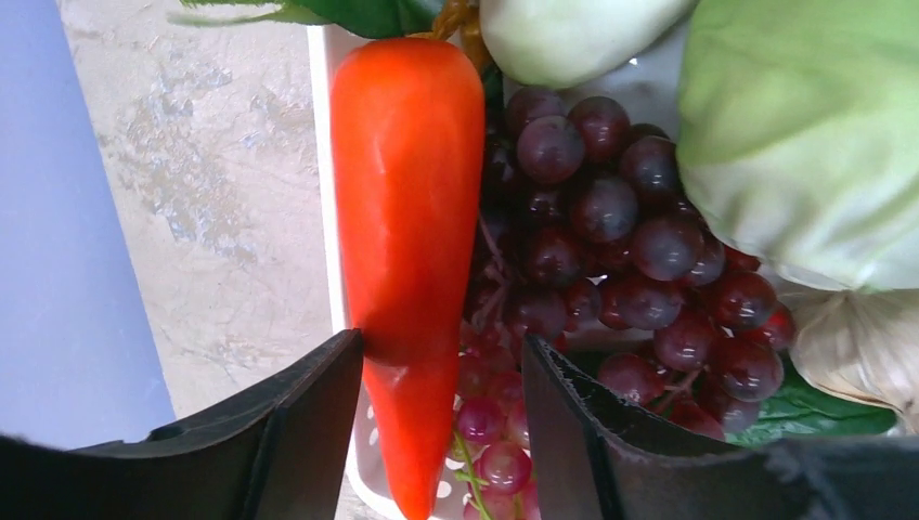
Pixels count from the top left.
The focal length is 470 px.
> By how much should the gripper move forward to bring its tips level with the white basket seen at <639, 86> (millimeters)? Answer in JSON.
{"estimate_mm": 89}
> How far is the white basket displaced sideways from the gripper fingers (millimeters)? Answer in JSON. Use signs: + is left.
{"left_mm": -74}
> Relative to my fingertips, how far to the side is the green cabbage seen at <799, 143> (millimeters)? Answer in JSON. Use signs: + is left.
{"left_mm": -77}
